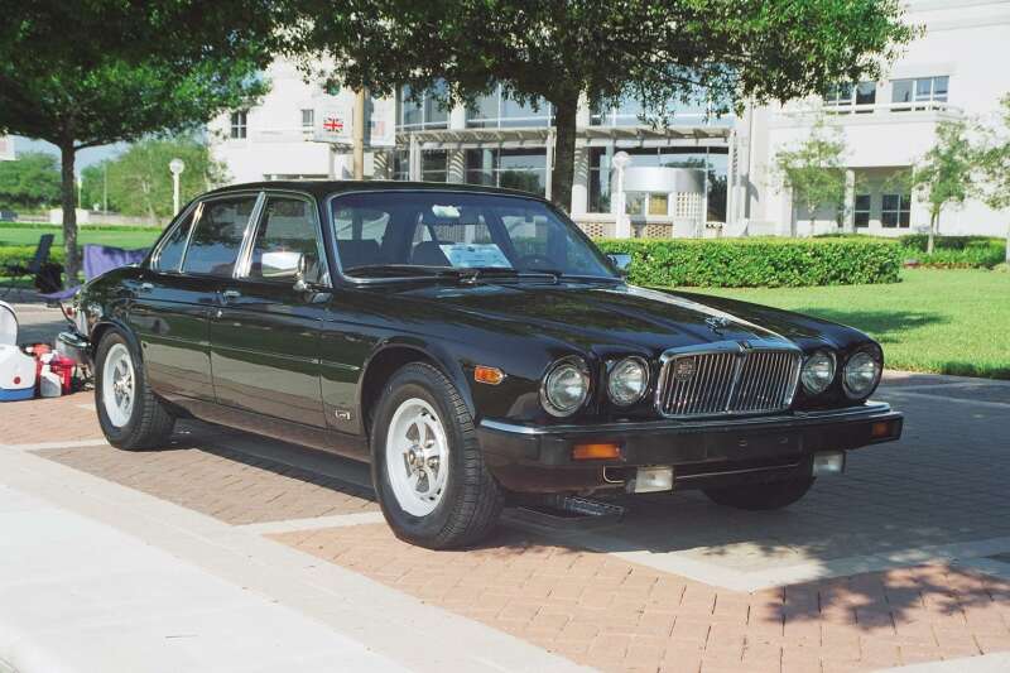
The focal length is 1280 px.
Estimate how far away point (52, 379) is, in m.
10.898
